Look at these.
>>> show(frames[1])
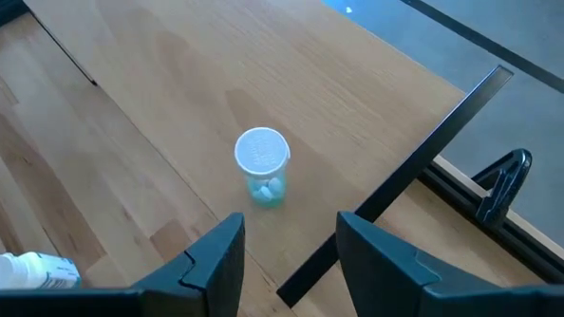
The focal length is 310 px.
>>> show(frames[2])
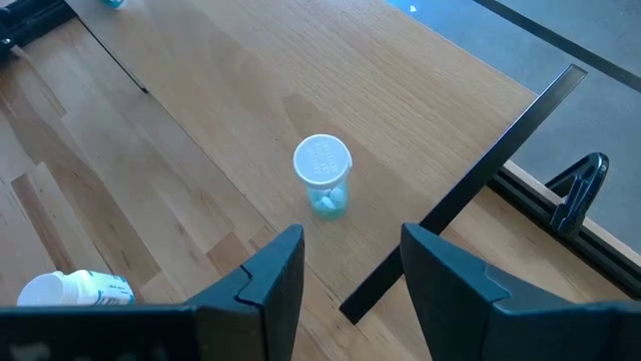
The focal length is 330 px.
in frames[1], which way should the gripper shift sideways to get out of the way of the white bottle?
right
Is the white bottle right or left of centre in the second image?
left
